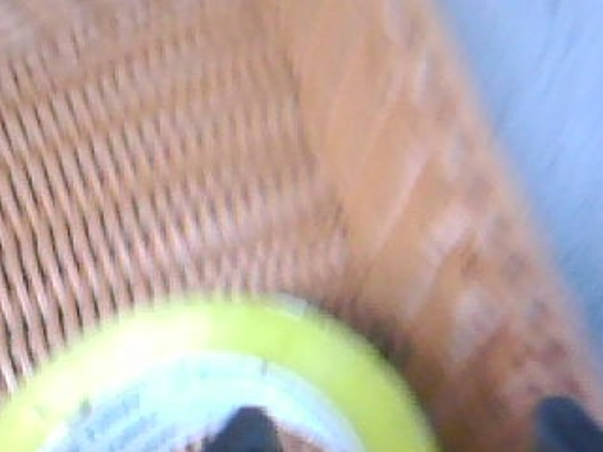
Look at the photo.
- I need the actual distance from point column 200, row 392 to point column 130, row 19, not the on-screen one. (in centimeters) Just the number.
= 13.9
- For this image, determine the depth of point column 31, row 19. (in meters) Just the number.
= 0.307
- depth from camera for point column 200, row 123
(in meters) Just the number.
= 0.287
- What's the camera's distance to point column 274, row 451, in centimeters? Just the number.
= 11.0
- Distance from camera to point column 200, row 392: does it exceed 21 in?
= no
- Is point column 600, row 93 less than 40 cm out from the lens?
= yes
